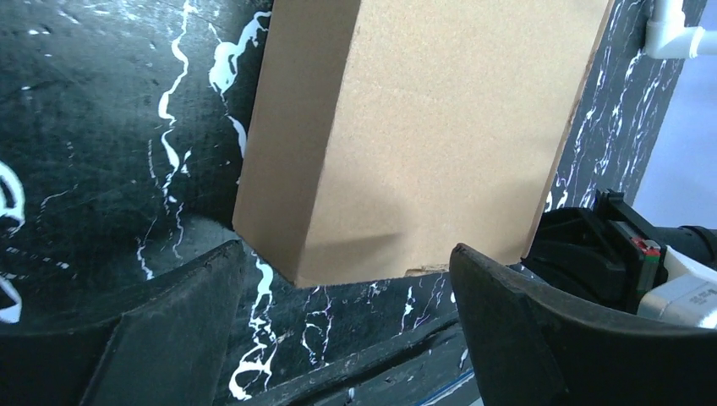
In this image, the cardboard at (419,92) sits on the gripper's right.
